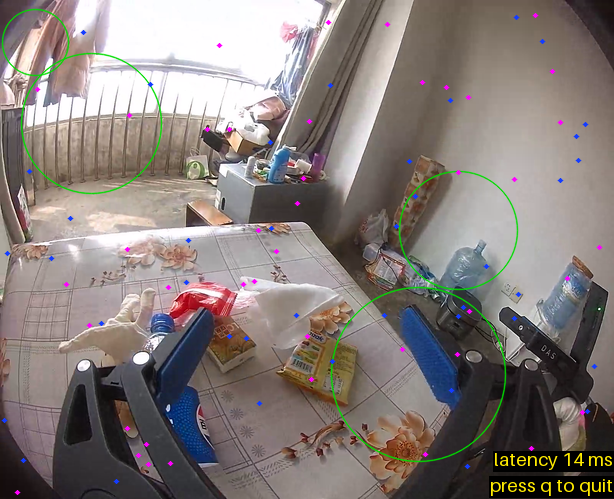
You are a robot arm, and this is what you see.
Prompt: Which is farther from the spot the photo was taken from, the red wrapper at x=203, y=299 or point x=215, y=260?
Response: Point x=215, y=260, I'd say.

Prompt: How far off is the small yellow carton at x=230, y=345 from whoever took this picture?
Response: The depth is 9.6 inches.

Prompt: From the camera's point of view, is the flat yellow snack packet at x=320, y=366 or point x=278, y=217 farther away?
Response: That would be point x=278, y=217.

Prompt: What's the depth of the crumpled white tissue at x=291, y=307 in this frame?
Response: Approximately 10.2 inches.

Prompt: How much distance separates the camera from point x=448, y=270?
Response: The camera is 54.0 inches from point x=448, y=270.

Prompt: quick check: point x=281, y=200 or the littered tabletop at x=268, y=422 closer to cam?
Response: The closer one is the littered tabletop at x=268, y=422.

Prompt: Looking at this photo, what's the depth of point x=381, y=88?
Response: It's about 44.0 inches away.

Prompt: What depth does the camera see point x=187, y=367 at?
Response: 2.8 inches, roughly.

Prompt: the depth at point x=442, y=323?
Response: Estimated at 43.4 inches.

